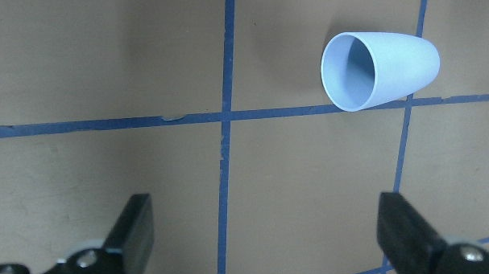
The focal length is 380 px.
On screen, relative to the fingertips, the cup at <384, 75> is higher.
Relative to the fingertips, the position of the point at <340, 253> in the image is lower.
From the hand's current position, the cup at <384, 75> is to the right.
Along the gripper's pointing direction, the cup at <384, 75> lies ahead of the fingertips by 8.1 inches.
